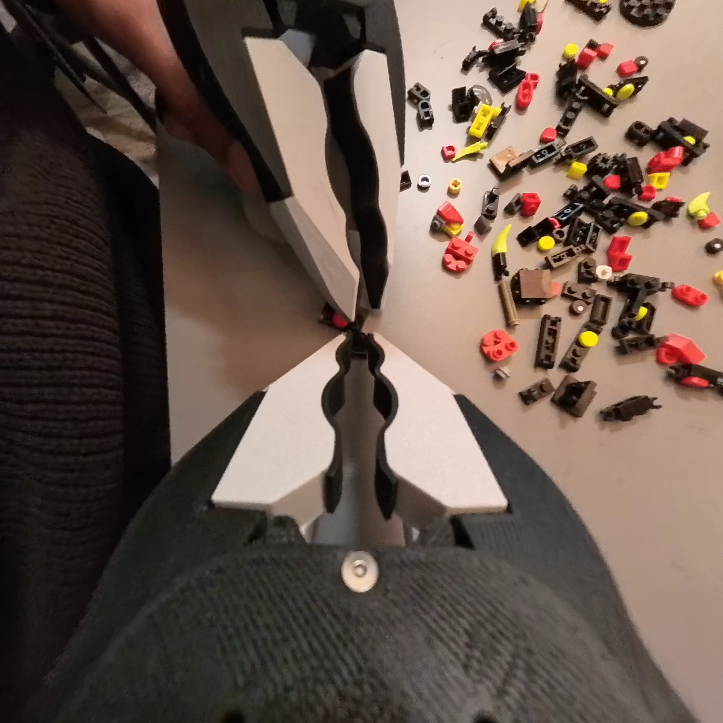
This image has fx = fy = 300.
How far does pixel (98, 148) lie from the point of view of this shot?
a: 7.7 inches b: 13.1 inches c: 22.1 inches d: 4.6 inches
a: 7.7 inches

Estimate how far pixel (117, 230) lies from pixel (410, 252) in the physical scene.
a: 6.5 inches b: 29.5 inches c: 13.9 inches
a: 6.5 inches

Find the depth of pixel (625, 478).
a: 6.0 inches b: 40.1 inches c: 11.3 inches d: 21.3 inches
a: 6.0 inches

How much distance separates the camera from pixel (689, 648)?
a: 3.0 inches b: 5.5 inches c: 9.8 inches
b: 5.5 inches

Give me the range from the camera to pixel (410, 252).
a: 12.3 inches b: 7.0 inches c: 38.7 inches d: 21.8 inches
b: 7.0 inches

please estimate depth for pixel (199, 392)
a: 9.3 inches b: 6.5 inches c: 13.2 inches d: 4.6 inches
b: 6.5 inches

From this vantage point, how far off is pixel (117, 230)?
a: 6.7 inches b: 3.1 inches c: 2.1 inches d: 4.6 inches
a: 6.7 inches

